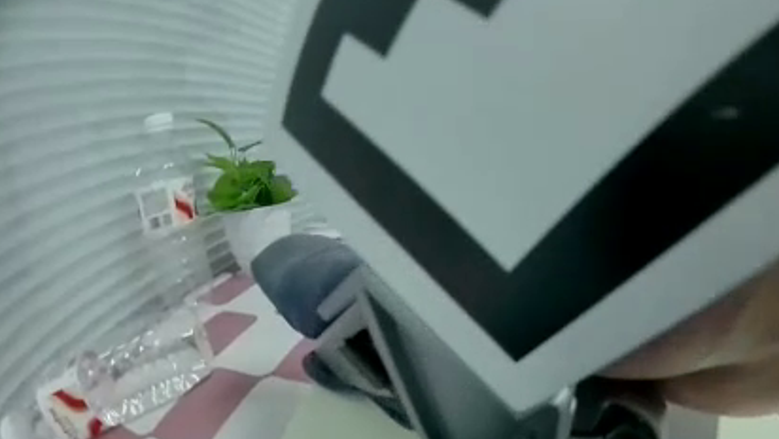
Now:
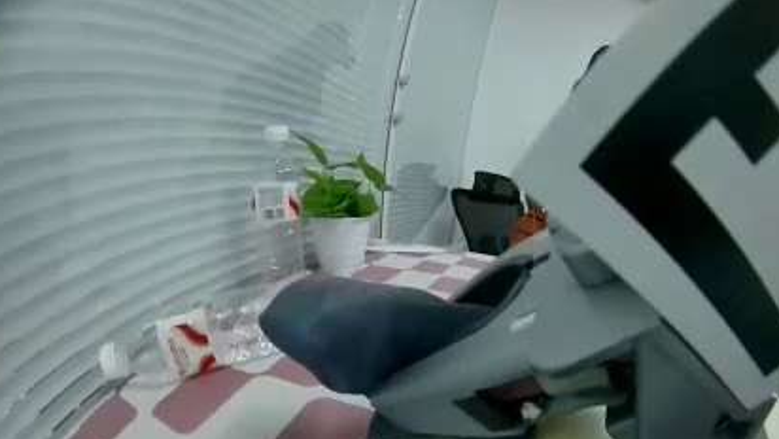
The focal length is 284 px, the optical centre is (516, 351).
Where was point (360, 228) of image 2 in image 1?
[277, 216]
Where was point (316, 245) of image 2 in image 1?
[230, 244]
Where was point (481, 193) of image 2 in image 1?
hidden
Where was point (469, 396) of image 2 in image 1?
moved
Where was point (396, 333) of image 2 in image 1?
moved
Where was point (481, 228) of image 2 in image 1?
hidden
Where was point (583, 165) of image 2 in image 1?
moved
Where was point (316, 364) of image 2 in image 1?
moved
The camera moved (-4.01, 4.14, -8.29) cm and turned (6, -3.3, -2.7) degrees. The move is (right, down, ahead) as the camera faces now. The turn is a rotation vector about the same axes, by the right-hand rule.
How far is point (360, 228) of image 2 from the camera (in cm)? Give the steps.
Same point in image 1: (277, 216)
Lens distortion: too large to triangulate
Estimated depth: about 42.4 cm
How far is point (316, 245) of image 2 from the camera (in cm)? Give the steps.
Same point in image 1: (230, 244)
Lens distortion: too large to triangulate
Estimated depth: about 41.1 cm
